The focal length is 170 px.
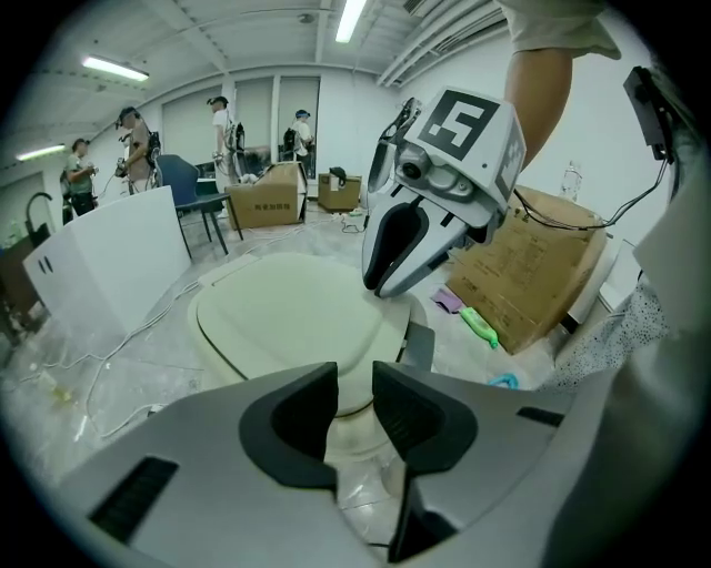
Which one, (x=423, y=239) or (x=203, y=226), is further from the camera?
(x=203, y=226)

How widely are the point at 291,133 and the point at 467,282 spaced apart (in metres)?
3.310

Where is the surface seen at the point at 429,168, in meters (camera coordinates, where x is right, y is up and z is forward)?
(0.068, 0.102, 0.128)

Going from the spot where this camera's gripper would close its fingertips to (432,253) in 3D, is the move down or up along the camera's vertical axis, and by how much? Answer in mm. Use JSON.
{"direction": "up", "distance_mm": 77}

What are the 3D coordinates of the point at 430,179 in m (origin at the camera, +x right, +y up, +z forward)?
(0.069, 0.092, 0.130)

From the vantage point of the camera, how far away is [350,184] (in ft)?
7.411

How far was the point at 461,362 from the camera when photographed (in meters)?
0.577

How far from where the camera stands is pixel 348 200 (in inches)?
94.16

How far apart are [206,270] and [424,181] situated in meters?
1.320

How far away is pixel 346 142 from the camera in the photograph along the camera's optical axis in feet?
9.389

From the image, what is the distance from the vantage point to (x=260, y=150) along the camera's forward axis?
263.0cm

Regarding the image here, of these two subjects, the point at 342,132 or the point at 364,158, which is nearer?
the point at 342,132

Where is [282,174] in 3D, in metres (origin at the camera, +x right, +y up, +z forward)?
(-0.718, 1.078, 1.468)

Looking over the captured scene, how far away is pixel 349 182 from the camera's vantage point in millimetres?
2234

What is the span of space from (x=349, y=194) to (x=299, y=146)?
1335 mm

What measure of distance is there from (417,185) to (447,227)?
53mm

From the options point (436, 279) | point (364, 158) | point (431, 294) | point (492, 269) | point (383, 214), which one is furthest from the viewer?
point (364, 158)

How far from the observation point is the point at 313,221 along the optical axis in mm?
1984

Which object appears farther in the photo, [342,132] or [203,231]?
[342,132]

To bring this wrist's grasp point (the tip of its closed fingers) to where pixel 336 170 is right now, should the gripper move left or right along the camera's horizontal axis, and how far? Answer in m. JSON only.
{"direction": "left", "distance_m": 0.264}

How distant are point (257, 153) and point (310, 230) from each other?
2729 mm

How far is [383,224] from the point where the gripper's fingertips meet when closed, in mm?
134

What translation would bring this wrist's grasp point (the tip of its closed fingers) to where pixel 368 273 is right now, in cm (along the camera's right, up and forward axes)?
(0.8, 6.1, 7.1)

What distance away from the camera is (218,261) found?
1.028 meters

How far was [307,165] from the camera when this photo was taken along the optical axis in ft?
9.759

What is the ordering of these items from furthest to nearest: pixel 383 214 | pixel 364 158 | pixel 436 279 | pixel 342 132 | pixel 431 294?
pixel 364 158
pixel 342 132
pixel 436 279
pixel 431 294
pixel 383 214

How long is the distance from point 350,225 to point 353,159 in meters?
2.230
